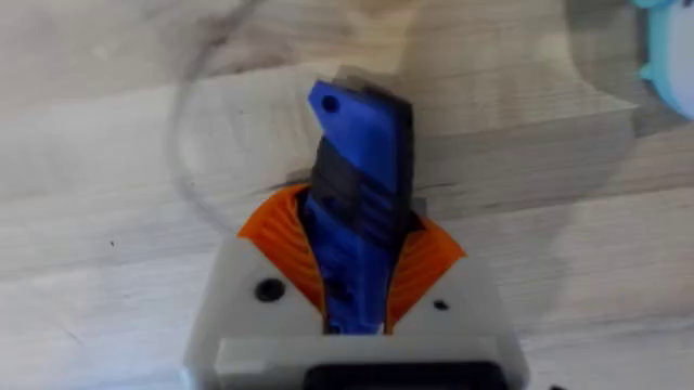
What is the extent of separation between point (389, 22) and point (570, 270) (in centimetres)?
16.9

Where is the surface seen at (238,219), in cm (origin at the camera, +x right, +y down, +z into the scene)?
(-6.3, 1.7, 22.0)

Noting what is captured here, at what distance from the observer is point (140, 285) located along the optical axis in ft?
0.776

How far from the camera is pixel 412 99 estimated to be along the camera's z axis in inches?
7.66

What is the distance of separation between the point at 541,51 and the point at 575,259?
0.117m

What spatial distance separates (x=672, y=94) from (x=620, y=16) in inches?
1.72

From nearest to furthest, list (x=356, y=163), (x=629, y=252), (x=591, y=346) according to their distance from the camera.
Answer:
(x=356, y=163), (x=629, y=252), (x=591, y=346)

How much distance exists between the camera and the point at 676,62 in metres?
0.155

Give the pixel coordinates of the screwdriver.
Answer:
(358, 217)

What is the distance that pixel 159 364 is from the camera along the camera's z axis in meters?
0.257

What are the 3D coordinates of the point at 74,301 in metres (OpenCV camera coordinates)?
(-0.170, 0.069, 0.242)

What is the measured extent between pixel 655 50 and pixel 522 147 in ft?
0.216

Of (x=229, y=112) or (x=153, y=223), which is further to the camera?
(x=153, y=223)

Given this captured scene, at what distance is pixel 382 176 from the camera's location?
174 mm

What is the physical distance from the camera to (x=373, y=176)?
17.4cm

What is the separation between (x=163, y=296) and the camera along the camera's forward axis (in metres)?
0.239

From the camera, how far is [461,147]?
203mm

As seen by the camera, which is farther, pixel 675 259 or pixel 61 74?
pixel 675 259
